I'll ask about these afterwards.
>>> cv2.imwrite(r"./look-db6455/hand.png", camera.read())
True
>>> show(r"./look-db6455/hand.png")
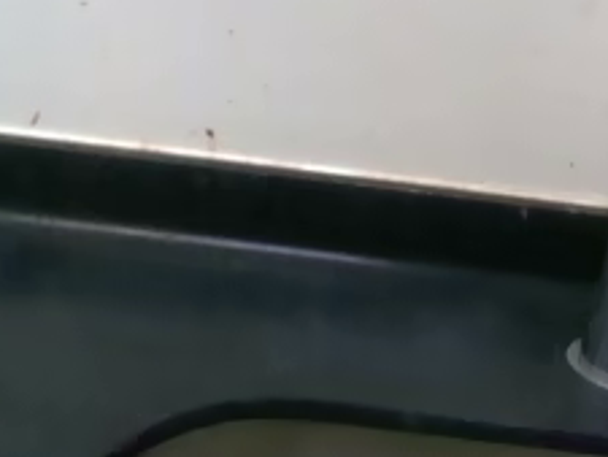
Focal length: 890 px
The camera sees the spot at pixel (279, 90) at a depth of fifty centimetres.
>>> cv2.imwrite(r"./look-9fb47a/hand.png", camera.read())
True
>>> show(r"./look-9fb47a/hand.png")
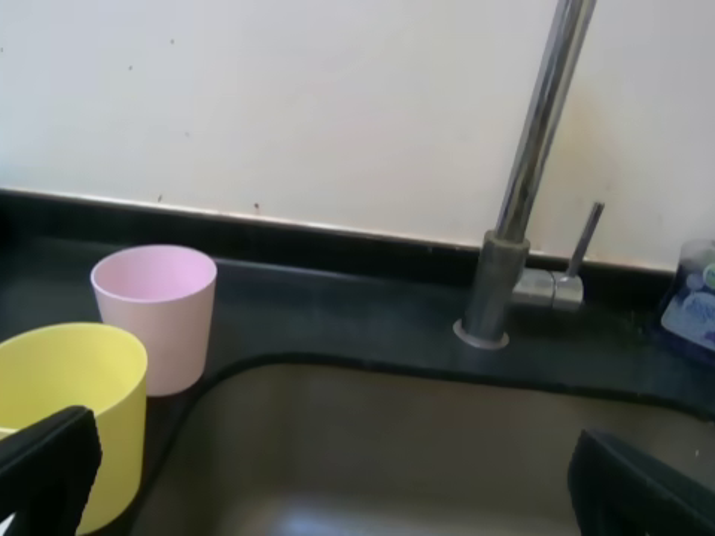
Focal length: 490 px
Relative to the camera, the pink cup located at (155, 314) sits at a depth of twenty-nine centimetres.
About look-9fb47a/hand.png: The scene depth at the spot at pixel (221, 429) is thirty-five centimetres.
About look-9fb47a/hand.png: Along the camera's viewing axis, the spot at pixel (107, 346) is twenty-five centimetres out.
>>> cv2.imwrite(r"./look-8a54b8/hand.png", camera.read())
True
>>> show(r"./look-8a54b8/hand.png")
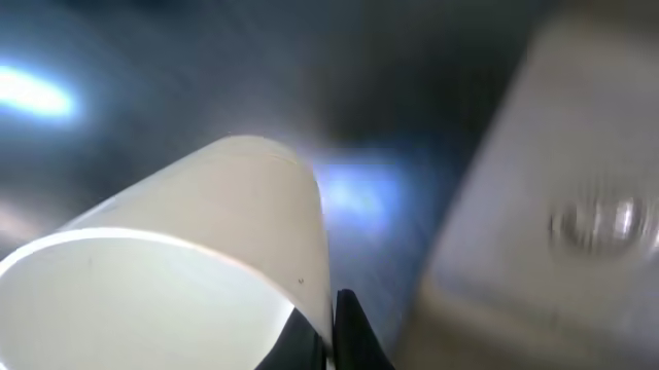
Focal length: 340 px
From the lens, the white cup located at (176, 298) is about eleven centimetres away.
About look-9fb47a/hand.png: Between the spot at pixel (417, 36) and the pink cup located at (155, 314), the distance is thirty-three centimetres.
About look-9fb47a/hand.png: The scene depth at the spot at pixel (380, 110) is forty-six centimetres.
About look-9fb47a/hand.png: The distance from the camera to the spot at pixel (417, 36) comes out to forty-four centimetres.
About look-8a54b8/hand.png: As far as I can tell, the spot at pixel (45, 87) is twenty-seven centimetres from the camera.
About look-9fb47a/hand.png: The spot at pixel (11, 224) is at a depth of fifty centimetres.
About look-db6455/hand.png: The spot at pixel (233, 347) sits forty-three centimetres from the camera.
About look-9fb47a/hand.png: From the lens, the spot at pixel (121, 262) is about thirty-two centimetres away.
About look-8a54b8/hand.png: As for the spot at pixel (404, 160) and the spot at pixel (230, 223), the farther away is the spot at pixel (404, 160).
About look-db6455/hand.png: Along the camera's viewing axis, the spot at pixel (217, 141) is fifty-two centimetres out.
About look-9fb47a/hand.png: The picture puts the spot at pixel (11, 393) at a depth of twenty-three centimetres.
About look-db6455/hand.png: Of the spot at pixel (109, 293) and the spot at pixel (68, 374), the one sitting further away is the spot at pixel (109, 293).
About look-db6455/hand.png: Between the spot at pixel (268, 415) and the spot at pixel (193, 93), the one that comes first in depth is the spot at pixel (268, 415).
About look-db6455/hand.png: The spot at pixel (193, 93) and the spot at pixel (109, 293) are twelve centimetres apart.
